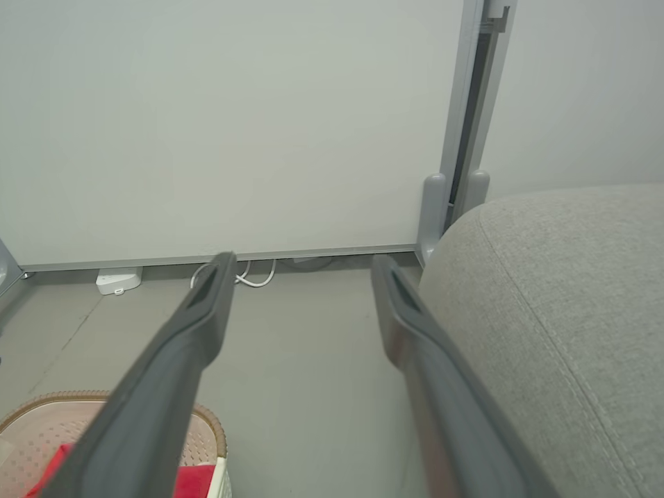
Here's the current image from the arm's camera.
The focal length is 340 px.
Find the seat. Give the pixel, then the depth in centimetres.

(615, 290), 23 cm

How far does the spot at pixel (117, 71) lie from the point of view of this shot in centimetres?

51 cm

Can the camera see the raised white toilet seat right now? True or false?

False

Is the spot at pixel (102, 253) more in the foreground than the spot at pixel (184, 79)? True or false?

False

